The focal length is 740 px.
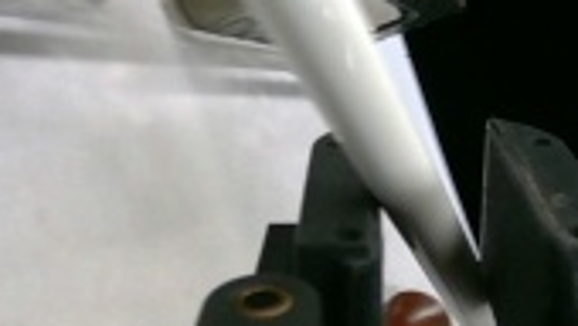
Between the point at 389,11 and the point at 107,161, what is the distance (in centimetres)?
16.5

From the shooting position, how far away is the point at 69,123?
21.7cm

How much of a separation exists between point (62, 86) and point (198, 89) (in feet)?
0.224

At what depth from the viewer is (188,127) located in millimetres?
268

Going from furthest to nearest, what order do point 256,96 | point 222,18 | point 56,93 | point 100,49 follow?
point 256,96 → point 222,18 → point 100,49 → point 56,93

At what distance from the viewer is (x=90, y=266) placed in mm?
208

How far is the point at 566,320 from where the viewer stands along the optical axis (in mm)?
76

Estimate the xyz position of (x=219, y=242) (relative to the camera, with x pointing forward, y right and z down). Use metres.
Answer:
(0.261, -0.023, 0.027)

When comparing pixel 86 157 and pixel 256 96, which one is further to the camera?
pixel 256 96

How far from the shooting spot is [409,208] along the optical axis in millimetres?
94

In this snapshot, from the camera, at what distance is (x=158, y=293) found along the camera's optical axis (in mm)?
228

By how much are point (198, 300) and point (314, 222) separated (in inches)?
6.49

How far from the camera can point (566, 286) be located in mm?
75

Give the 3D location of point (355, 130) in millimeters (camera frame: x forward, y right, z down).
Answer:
(87, 8, -4)

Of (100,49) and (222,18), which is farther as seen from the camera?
(222,18)

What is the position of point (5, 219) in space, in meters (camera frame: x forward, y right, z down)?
(0.189, -0.068, 0.013)

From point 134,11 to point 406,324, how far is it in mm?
180

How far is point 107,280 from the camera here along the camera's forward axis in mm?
212

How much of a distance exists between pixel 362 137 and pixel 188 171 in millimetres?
178

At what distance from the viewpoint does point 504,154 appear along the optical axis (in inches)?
3.75

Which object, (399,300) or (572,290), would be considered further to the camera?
(399,300)

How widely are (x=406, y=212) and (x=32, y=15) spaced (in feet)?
0.522

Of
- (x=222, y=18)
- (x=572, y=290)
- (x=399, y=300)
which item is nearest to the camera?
(x=572, y=290)
